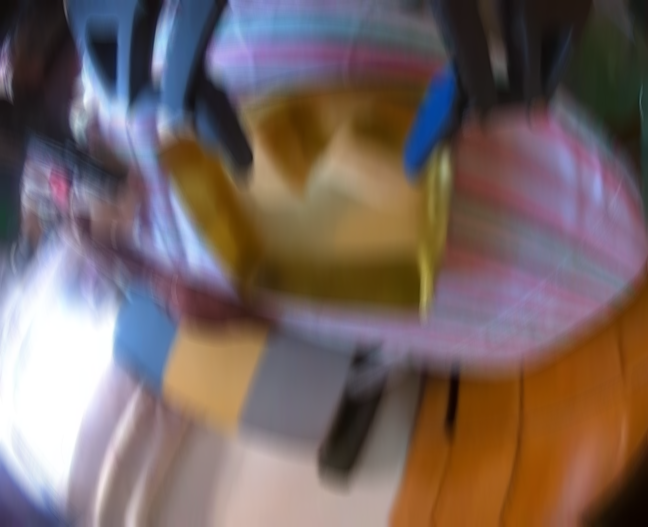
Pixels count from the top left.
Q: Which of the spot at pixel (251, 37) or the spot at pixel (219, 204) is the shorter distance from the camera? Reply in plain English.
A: The spot at pixel (251, 37) sits closer.
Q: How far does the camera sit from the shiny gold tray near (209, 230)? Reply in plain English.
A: 298 millimetres from the camera.
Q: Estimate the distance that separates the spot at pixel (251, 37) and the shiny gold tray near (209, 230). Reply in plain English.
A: Roughly 234 millimetres.
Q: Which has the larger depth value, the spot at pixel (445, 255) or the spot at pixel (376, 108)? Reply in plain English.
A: Farther: the spot at pixel (445, 255)
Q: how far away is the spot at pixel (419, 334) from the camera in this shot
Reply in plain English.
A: 434 millimetres or so.
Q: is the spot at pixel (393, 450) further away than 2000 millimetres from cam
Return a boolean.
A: false
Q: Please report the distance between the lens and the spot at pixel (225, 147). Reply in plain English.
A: Roughly 87 millimetres from the viewpoint.
